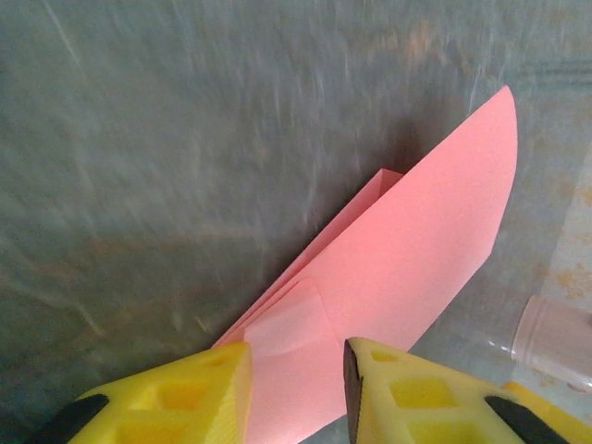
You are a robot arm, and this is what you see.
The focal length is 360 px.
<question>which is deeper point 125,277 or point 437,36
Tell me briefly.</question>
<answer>Farther: point 437,36</answer>
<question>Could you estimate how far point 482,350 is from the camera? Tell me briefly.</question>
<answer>Depth: 327 millimeters.</answer>
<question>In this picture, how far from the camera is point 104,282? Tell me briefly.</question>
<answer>65 millimeters or so.</answer>
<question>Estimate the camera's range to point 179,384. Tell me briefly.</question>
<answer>About 71 millimeters.</answer>
